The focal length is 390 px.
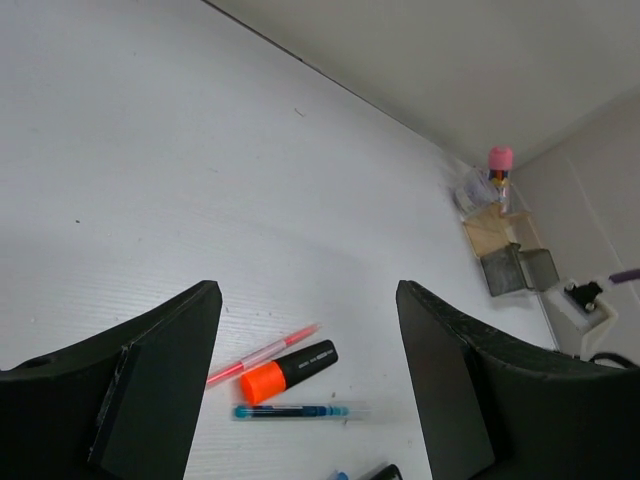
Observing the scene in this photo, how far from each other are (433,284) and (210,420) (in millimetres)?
370

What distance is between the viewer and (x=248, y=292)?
0.359 metres

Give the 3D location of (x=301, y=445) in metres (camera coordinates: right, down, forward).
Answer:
(-0.018, 0.167, 0.326)

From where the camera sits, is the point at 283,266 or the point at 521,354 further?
the point at 283,266

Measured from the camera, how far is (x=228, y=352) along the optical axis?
1.054ft

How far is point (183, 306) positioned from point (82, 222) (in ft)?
0.761

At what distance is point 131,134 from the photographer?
1.156 ft

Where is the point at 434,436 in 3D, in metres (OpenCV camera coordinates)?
(0.030, 0.052, 0.106)

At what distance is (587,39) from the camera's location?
63.2 centimetres

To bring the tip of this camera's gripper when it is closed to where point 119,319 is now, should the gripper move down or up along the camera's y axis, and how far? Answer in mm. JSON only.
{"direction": "down", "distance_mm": 37}

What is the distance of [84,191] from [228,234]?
0.123m

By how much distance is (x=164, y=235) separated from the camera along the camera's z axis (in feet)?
1.082

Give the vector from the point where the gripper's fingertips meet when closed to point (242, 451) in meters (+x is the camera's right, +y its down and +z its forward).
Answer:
(-0.055, 0.139, 0.144)

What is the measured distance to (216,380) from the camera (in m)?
0.304

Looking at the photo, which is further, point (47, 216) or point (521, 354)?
point (47, 216)

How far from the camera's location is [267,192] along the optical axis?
42.9 centimetres

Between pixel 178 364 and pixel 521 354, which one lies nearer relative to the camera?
pixel 521 354

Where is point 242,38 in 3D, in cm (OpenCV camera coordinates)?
(-10.9, -28.2, 52.8)

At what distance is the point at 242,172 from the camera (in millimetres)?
419

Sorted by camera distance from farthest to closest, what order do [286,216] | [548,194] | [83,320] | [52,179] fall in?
1. [548,194]
2. [286,216]
3. [52,179]
4. [83,320]

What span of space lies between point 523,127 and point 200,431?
826 mm

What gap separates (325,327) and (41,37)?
0.367 meters

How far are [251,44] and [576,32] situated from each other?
0.515 meters

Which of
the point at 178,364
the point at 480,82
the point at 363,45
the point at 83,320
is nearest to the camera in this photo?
the point at 178,364

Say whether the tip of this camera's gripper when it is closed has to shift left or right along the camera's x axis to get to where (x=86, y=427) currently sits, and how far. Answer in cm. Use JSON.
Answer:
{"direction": "left", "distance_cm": 3.3}

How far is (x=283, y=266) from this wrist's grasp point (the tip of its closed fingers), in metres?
0.251

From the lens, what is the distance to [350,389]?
38.4 centimetres
